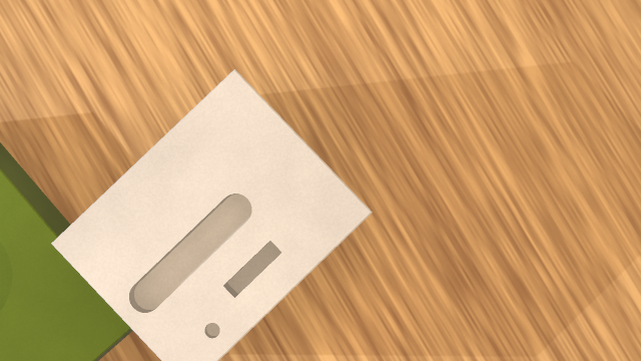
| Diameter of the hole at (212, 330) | 0.5 centimeters |
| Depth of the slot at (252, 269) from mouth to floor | 1.1 centimeters |
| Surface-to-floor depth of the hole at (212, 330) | 0.4 centimeters |
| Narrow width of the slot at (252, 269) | 0.6 centimeters |
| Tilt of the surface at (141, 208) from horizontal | 0° |
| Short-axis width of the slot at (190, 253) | 1.1 centimeters |
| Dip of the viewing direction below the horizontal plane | 88° |
